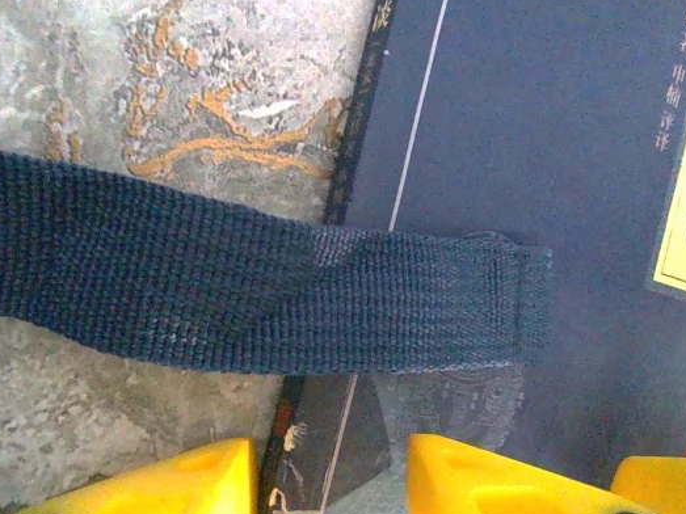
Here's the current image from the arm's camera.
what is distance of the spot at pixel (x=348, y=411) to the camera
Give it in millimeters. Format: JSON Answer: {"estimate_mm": 93}
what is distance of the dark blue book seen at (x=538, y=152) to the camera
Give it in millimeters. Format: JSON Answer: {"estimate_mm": 107}
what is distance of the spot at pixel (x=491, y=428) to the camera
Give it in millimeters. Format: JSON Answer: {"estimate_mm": 108}
